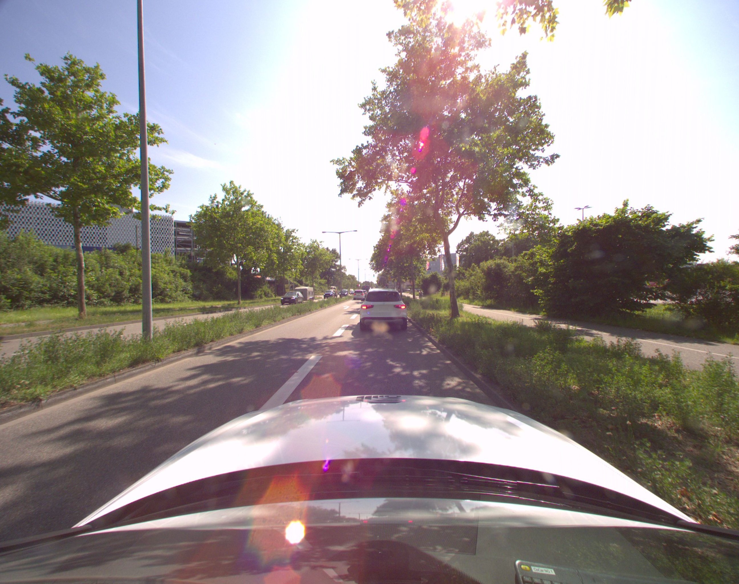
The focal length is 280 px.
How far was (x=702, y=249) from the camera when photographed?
12.0m

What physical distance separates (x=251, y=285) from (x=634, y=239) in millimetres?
53010

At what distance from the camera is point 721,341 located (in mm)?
7602

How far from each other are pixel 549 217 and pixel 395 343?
436 inches

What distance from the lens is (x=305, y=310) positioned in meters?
17.8

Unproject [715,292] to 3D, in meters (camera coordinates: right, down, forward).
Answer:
(11.21, 0.09, 9.10)

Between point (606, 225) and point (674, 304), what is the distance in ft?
12.5

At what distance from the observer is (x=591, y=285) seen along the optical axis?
12.9 metres

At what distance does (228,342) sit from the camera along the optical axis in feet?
26.9

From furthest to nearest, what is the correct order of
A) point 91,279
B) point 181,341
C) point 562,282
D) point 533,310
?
point 91,279 > point 533,310 > point 562,282 > point 181,341

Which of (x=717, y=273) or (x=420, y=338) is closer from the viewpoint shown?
(x=420, y=338)

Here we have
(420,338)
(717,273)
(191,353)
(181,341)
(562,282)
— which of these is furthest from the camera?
(562,282)

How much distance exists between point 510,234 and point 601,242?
3813 mm

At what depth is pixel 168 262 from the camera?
1670 inches

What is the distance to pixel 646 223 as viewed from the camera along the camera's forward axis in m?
11.4

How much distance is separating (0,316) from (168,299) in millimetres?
15167

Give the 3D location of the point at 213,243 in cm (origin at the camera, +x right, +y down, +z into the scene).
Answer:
(-1578, -458, 2712)

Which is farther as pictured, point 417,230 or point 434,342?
point 417,230

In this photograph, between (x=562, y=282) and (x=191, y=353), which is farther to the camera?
(x=562, y=282)

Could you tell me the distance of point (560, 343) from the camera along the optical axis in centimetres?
644

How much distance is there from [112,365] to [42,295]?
2575 cm

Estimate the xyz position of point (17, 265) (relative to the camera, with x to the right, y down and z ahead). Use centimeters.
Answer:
(-2766, -187, 2141)

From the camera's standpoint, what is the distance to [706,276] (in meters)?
9.21
